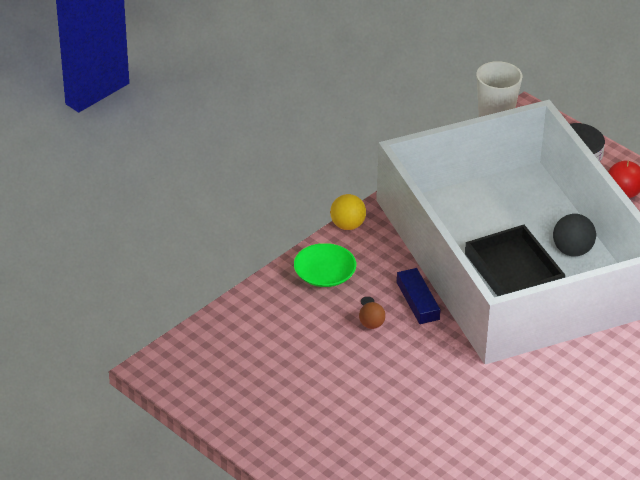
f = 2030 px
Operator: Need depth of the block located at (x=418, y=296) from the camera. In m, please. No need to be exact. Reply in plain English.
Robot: About 3.1 metres.
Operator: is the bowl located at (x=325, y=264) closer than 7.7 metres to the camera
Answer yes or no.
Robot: Yes
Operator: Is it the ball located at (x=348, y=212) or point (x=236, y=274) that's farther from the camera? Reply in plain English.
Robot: I think point (x=236, y=274).
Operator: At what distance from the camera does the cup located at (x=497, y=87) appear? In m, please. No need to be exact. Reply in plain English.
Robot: The depth is 3.4 metres.
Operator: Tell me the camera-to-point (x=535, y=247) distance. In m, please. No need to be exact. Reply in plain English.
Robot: I'd say 3.2 metres.
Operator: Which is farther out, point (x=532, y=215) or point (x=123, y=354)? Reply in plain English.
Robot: Point (x=123, y=354) is more distant.
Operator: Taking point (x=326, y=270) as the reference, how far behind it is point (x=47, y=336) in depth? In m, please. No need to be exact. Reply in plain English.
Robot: Approximately 1.0 metres.
